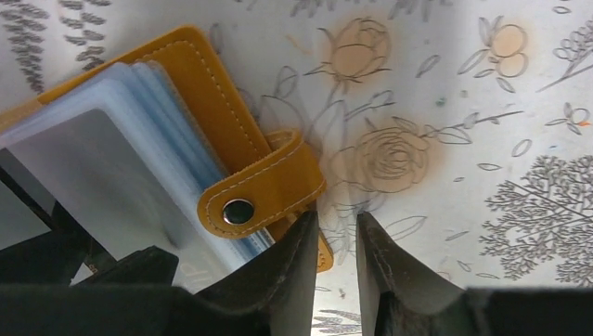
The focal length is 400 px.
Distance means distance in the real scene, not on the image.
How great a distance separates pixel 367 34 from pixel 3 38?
0.365ft

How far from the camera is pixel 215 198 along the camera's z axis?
12.5 centimetres

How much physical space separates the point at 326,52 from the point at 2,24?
9.8 centimetres

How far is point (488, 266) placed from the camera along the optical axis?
0.16 meters

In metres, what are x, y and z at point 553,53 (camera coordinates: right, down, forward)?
(0.077, -0.035, 0.113)

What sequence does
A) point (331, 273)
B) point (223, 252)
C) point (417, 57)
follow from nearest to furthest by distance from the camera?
point (417, 57) → point (223, 252) → point (331, 273)

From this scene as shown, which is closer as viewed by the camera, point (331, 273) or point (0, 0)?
point (0, 0)

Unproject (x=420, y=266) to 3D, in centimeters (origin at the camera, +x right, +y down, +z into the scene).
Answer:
(2.9, 2.3, 9.0)

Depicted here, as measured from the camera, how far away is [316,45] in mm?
121

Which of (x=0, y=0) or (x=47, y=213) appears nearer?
(x=0, y=0)

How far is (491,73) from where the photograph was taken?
0.12 m

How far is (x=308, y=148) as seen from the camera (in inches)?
5.08

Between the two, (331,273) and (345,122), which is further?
(331,273)

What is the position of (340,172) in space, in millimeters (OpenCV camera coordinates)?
(16, 1, 142)

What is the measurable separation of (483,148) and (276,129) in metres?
0.07

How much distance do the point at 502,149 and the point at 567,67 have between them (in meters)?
0.03

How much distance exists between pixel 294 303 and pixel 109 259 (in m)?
0.10

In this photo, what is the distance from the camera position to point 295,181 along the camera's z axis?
0.13m

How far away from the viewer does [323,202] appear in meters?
0.15

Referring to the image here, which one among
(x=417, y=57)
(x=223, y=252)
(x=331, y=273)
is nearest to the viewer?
(x=417, y=57)

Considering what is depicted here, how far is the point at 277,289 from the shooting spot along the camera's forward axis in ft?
0.26

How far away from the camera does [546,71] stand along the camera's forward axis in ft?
0.38

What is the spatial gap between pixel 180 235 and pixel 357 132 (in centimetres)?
7.2
